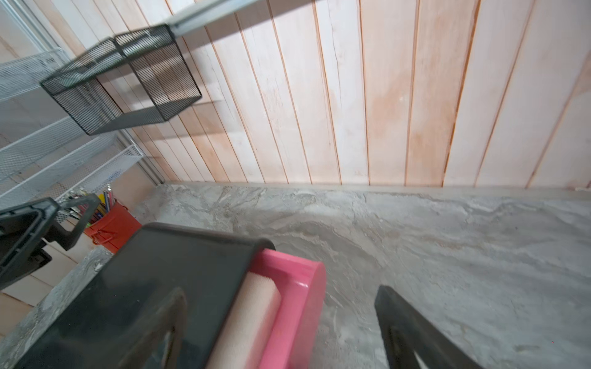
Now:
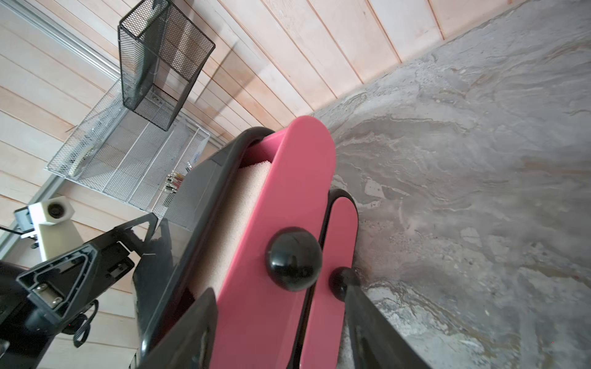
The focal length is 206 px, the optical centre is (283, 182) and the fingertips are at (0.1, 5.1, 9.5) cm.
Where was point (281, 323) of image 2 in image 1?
out of view
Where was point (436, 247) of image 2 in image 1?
[358, 360]
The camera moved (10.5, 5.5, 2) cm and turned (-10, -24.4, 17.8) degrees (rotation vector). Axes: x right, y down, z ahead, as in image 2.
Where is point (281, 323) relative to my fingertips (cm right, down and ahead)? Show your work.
In image 1: out of view, so can't triangulate
Depth ~ 11.4 cm
Right of the camera ~ -0.1 cm
Down from the camera ~ 7.3 cm
From the fingertips = (right, down, depth) - fingertips = (-0.1, 7.3, 11.4) - (0.1, 5.1, 9.5) = (-0.2, 2.2, 1.9) cm
Between the fingers? no
